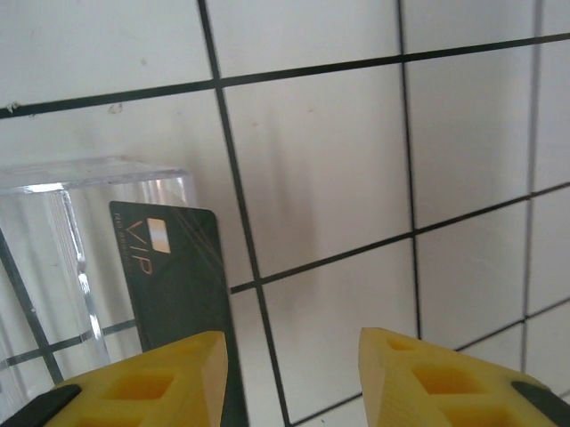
(1) Does the point at (487, 143) lie beyond 17 inches of the camera? Answer in JSON.
Solution: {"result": false}
(2) For this image, is the point at (456, 365) less than 5 inches away from the camera? Answer in JSON.
Solution: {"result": true}
(3) Camera-to-black card at (179, 285) range in inches? Answer in JSON.
Solution: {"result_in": 4.7}
(4) State how much farther from the camera the point at (280, 401) is than the point at (208, 372). Answer in inches. Answer in JSON.
Solution: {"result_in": 5.2}
(5) What's the z-distance of the point at (424, 72) from the camera in inches? Answer in JSON.
Solution: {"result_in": 7.5}
(6) Tell me whether the point at (351, 91) is closer to the camera than the point at (74, 314). Answer in JSON.
Solution: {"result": false}
